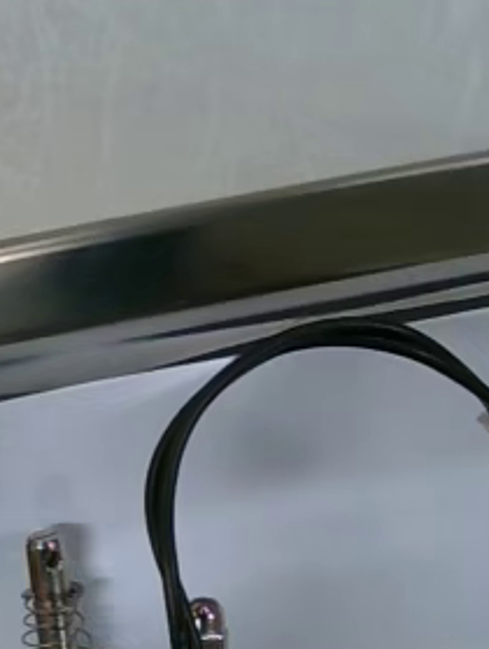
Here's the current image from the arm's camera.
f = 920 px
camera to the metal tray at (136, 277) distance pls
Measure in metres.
around 0.104 m

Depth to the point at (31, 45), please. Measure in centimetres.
around 12.8 cm

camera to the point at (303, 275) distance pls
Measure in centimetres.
around 10.7 cm

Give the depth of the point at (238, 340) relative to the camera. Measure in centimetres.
around 13.3 cm

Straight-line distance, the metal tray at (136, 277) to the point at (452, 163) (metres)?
around 0.039 m

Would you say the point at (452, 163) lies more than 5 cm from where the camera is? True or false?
true

